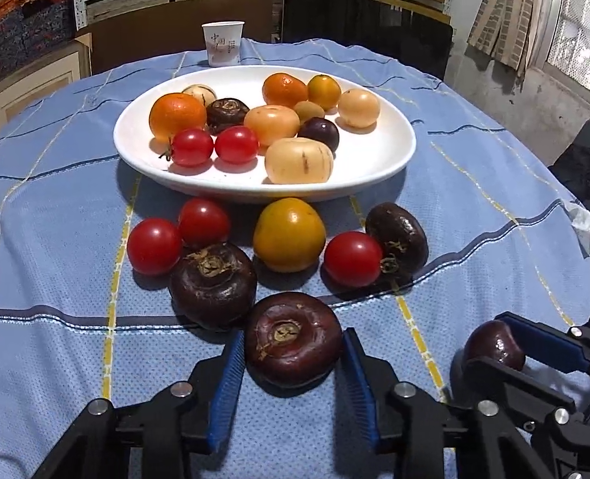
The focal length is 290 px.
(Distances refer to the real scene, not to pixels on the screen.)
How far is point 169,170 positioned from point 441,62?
1838 millimetres

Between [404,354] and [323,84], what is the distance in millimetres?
257

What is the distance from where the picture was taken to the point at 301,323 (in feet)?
0.371

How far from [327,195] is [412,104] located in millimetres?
263

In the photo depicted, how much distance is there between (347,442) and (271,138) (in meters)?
0.200

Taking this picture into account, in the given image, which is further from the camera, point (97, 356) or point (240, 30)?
point (240, 30)

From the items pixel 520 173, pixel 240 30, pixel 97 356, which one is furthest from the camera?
pixel 240 30

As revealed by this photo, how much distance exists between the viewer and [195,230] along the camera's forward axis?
0.143 m

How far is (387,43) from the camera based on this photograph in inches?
67.59

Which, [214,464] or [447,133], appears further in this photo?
[447,133]

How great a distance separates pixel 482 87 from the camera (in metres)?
1.204

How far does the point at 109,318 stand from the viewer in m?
0.124

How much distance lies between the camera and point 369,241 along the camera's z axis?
5.52 inches

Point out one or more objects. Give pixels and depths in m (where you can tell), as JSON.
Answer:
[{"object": "paper cup", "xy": [223, 43], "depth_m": 0.392}, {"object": "white plate", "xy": [371, 165]}, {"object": "dark brown fruit", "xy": [294, 338], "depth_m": 0.110}, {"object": "yellow-orange fruit", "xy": [289, 234], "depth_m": 0.134}, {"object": "crumpled tissue", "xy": [586, 230]}]

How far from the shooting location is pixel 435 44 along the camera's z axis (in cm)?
128.4

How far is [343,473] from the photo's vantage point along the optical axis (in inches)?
3.42

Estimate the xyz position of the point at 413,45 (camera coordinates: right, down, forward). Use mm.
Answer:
(783, -1321, 1467)

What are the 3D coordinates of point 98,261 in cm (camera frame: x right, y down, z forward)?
(-12.2, 1.1, 14.6)
